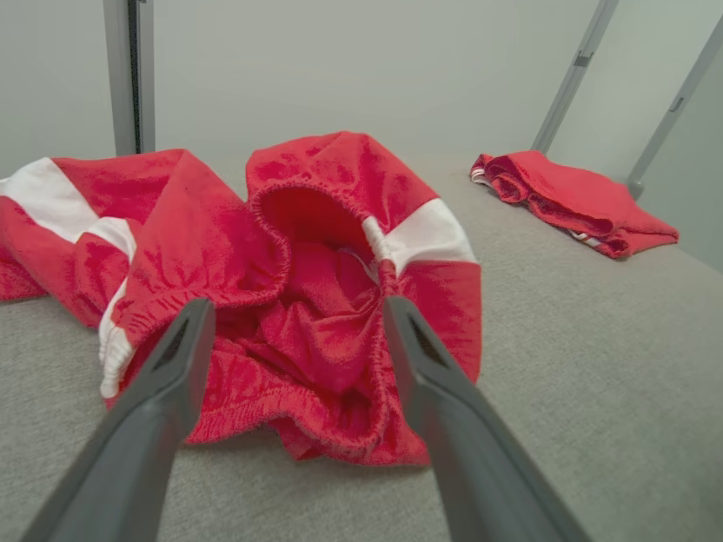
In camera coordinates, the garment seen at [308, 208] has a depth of 20 centimetres.
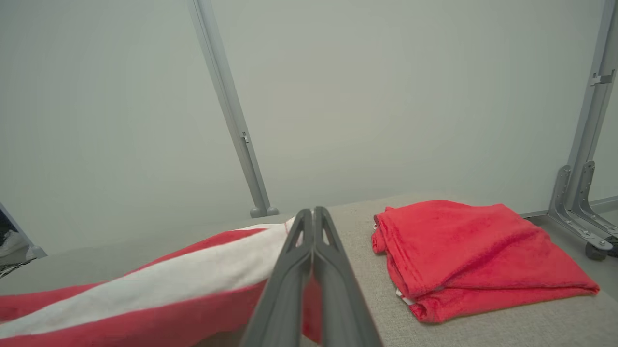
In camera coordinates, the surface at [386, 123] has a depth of 70 centimetres.
